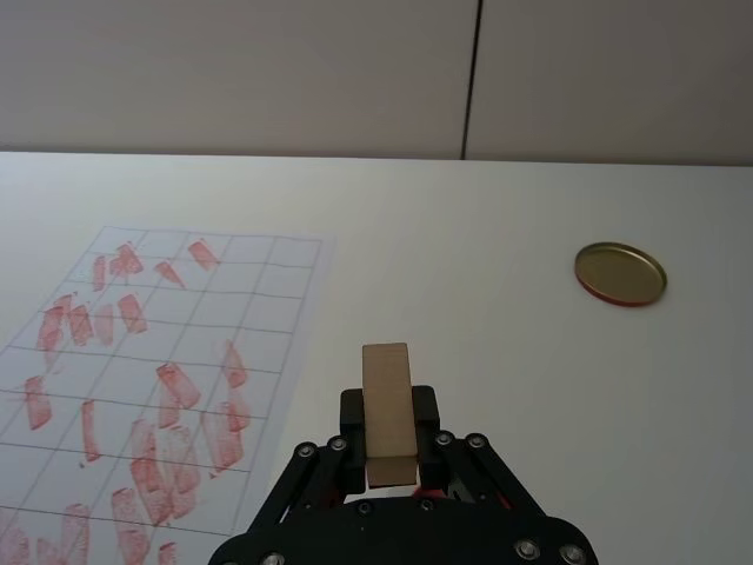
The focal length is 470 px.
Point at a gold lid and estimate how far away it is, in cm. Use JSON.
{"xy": [618, 273], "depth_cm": 34.7}
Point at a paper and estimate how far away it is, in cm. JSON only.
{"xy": [147, 381], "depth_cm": 29.8}
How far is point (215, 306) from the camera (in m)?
0.339
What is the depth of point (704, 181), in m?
0.417
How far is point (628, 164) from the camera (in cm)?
45.5
